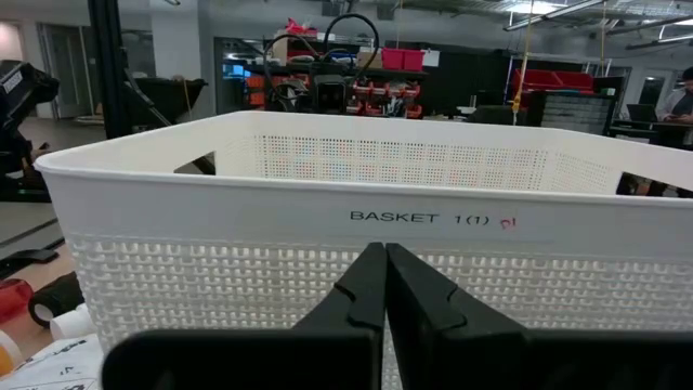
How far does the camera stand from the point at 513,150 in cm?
39.4

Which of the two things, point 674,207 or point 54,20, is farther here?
point 54,20

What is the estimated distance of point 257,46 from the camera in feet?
16.29

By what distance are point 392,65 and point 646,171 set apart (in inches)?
78.01

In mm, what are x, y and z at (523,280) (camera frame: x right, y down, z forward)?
(65, 31, 130)

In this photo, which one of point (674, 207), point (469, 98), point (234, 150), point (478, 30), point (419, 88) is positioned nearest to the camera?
point (674, 207)

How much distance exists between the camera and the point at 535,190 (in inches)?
15.93

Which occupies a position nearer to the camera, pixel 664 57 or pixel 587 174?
pixel 587 174

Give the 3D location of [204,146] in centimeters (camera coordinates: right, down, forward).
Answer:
(-10.8, -3.8, 26.4)

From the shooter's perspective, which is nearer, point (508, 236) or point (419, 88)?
point (508, 236)

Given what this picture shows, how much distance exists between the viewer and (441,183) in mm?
407

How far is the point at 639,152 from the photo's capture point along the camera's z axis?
279 millimetres

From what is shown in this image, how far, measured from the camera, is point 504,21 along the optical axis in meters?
4.43

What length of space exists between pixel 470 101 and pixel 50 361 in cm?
420.7

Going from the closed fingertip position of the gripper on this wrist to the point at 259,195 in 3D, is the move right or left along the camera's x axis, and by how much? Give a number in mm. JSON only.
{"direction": "left", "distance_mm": 40}

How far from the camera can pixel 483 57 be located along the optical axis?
390.0cm

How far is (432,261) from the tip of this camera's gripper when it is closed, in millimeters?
26

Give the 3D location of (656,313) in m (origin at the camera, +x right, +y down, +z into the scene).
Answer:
(0.122, 0.046, 0.138)

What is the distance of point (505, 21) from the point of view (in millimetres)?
4431

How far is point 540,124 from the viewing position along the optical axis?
2.24m

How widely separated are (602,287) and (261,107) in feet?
8.56

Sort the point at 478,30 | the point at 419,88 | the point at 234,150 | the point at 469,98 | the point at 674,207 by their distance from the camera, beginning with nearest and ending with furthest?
1. the point at 674,207
2. the point at 234,150
3. the point at 419,88
4. the point at 469,98
5. the point at 478,30

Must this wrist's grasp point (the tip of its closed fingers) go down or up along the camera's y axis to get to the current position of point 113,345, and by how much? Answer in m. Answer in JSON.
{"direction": "down", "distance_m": 0.041}

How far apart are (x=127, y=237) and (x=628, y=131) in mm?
3965

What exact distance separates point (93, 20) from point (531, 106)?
2.31m

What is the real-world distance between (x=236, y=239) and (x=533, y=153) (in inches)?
14.66

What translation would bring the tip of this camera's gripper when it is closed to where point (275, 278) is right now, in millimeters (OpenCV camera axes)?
(-37, 11, 18)
